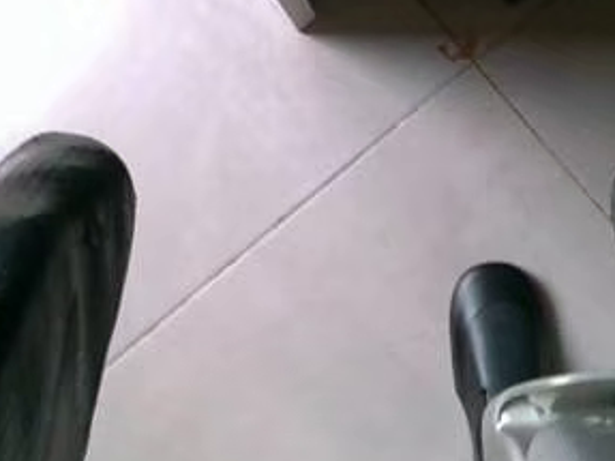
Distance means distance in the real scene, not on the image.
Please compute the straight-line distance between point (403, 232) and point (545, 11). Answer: 195 mm
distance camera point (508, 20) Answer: 635 mm
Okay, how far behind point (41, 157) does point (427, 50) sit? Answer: 553 mm
